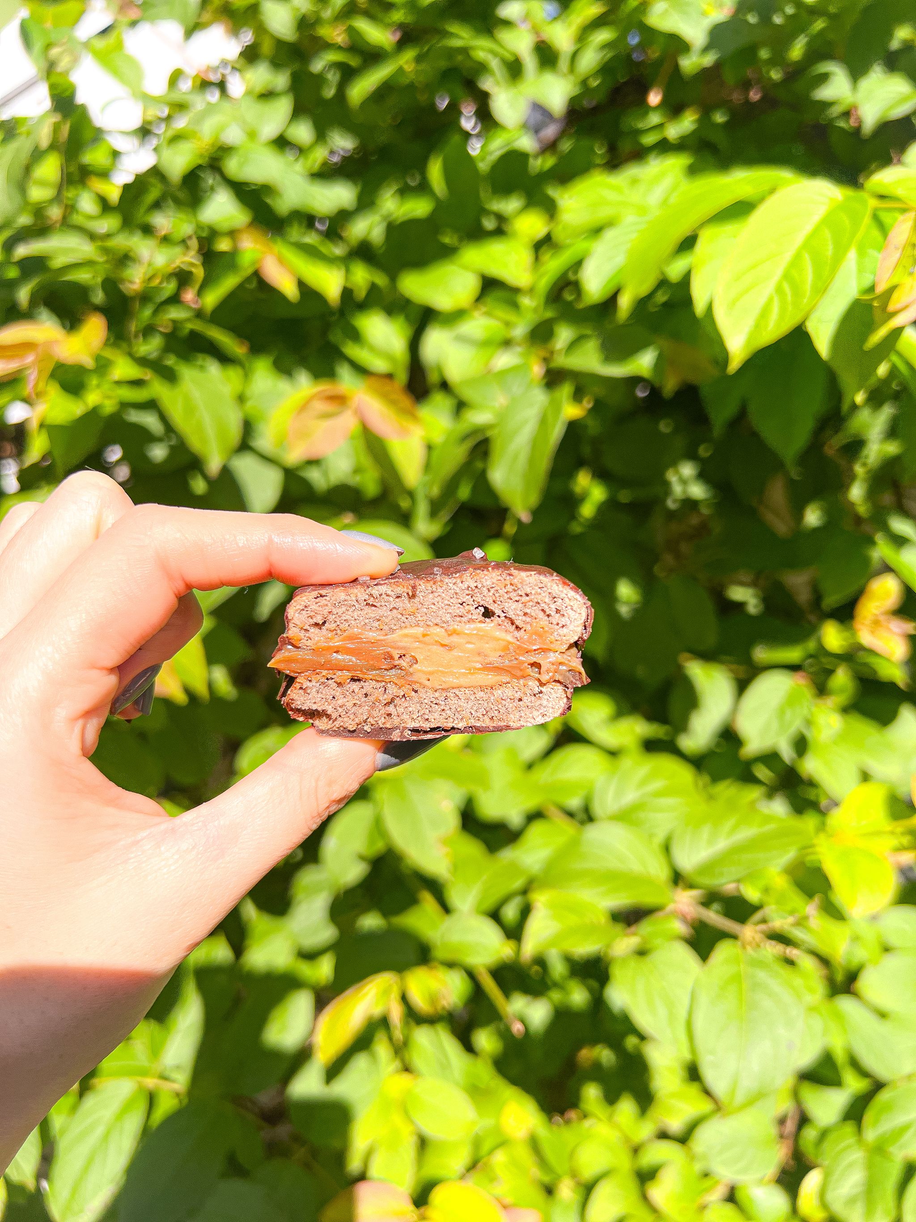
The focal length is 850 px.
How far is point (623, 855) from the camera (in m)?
0.184
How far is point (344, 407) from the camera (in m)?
0.191
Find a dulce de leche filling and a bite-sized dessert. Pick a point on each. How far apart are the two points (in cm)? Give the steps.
Dulce de leche filling: at (431, 657), depth: about 17.6 cm
Bite-sized dessert: at (434, 650), depth: about 17.5 cm
Gap in the image plane: about 0.2 cm
Depth gap = 17.6 - 17.5 = 0.1 cm
Distance = sqrt(gap in the image plane^2 + depth gap^2) = sqrt(0.2^2 + 0.1^2) = 0.2 cm
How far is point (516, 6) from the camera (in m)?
0.205
